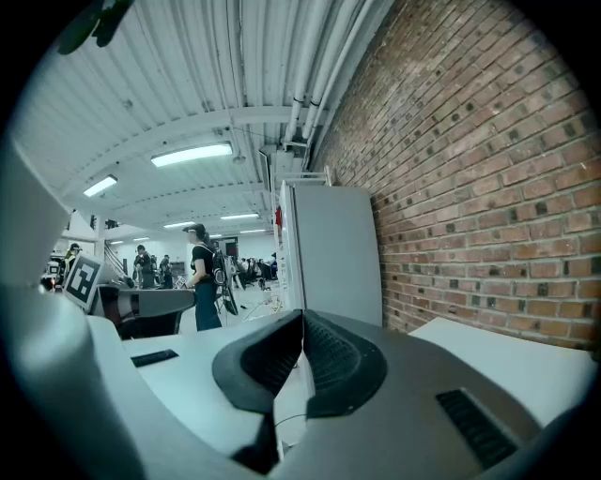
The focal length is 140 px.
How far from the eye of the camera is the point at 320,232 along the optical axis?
0.758 metres

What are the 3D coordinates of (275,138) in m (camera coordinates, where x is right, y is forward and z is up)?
(-0.407, 1.903, 1.630)

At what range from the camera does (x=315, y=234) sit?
29.52 inches

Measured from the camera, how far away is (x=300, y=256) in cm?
72.2

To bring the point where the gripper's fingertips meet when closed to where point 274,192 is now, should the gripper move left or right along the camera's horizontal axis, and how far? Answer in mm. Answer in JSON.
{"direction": "left", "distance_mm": 250}

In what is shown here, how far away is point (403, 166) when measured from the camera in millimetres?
620

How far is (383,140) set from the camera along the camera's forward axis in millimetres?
706

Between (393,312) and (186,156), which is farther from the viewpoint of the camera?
(186,156)

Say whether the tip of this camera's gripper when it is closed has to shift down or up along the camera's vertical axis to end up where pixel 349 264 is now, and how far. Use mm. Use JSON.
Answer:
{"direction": "down", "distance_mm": 78}

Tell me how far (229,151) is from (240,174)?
1.312 meters

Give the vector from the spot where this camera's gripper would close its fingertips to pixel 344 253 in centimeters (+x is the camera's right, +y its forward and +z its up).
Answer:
(24.7, 66.9, -1.3)

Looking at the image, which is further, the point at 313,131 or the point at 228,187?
the point at 228,187

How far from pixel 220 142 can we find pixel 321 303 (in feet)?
6.946

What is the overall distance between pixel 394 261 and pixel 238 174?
3.233 metres

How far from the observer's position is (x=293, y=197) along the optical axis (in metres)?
0.750

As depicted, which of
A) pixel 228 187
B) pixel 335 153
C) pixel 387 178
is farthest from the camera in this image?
pixel 228 187

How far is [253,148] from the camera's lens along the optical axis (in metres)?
2.065

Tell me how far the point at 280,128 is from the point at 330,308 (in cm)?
231.9

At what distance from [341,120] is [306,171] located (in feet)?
4.160

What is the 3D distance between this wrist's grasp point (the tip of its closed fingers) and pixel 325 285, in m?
0.664

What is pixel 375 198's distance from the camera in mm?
895

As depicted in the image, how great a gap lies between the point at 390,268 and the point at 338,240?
0.404 metres

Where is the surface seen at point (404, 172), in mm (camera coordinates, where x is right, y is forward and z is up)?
(558, 623, 376)

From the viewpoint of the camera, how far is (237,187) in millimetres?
3259

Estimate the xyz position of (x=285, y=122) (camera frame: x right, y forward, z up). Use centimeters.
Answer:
(-20.5, 143.1, 148.3)

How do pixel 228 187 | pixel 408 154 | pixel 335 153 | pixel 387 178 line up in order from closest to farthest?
pixel 408 154
pixel 387 178
pixel 335 153
pixel 228 187

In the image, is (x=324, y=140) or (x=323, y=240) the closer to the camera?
(x=323, y=240)
